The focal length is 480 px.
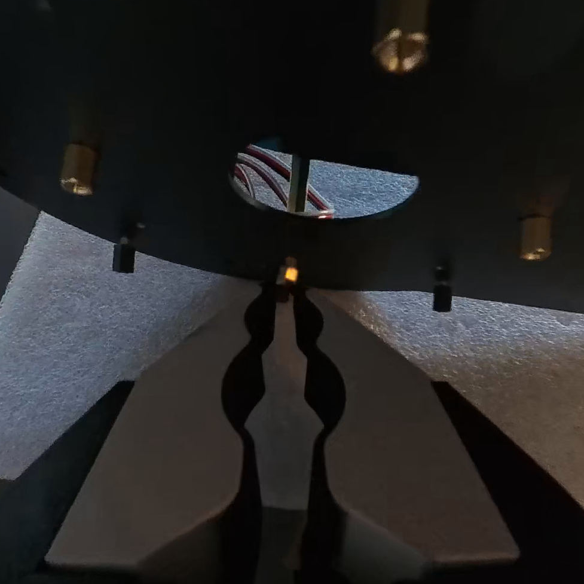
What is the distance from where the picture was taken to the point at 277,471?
0.143 m

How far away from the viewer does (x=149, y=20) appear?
6.8 centimetres

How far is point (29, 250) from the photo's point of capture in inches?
7.02

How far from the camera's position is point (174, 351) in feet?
0.339

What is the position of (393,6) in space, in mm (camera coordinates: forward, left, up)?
(56, -11, 31)

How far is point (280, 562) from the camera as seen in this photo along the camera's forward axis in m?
0.130

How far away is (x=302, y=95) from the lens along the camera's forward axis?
8.0cm

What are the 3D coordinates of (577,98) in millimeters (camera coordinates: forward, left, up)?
(74, -42, 28)

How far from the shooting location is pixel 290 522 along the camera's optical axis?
0.135m

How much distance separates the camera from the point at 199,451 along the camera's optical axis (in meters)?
0.078

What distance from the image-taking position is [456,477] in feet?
0.240
